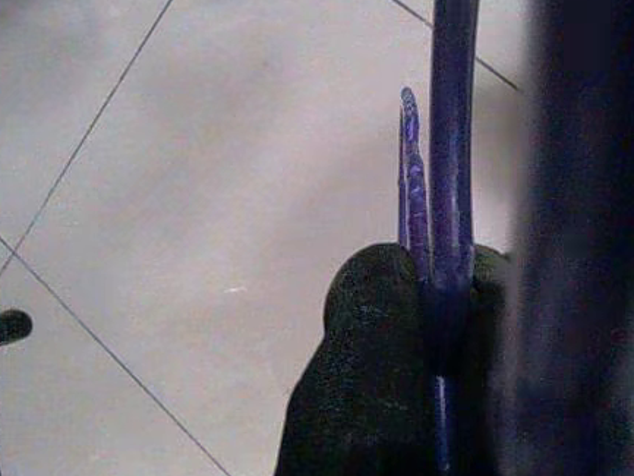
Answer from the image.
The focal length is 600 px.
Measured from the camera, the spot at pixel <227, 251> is 29.0 inches away.
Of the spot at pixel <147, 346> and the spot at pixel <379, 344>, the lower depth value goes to the spot at pixel <379, 344>.
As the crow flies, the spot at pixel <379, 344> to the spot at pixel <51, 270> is 34.1 inches.
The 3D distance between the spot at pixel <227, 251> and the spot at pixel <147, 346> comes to 6.8 inches.
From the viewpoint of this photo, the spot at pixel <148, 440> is 31.2 inches away.
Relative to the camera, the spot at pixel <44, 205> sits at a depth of 33.6 inches.
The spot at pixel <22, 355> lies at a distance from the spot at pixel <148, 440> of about 9.1 inches.
